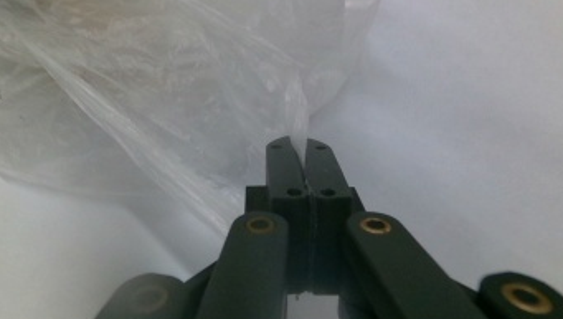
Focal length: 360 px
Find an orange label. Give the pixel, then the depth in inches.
orange label not found

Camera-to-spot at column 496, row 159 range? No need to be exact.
6 in

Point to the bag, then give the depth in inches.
column 129, row 71, 7 in

